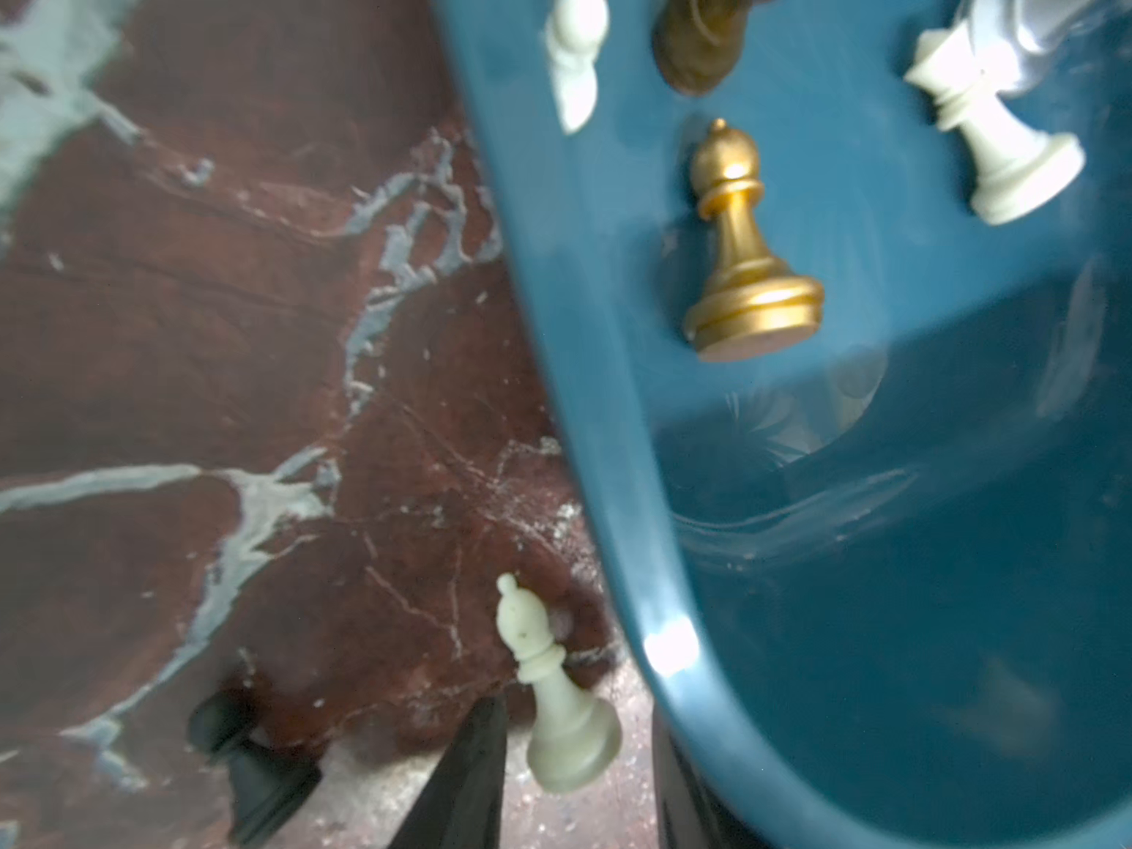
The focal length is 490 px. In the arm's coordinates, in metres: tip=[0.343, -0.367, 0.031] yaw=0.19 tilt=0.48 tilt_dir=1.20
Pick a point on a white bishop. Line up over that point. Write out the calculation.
White bishop: at (560, 686)
Going straight down, the gripper lands at: (578, 714)
Offset right in the image ≈ -0.002 m
Offset up in the image ≈ 0.004 m
Image right, in the arm's axes = (cos(yaw), sin(yaw)) = (cos(0.19), sin(0.19)) = (0.982, 0.189)
Image up, in the arm's axes = (-sin(yaw), cos(yaw)) = (-0.189, 0.982)
Move = offset right × image right + offset up × image up = -0.002 × (0.982, 0.189) + 0.004 × (-0.189, 0.982) = (-0.003, 0.004) m
Goal = tip + move = (0.343, -0.367) + (-0.003, 0.004) = (0.340, -0.363) m
Distance to move = √((-0.003)² + 0.004²) = 0.005 m
Already lined up (within 0.02 m)? 0.005 < 0.02, so yes
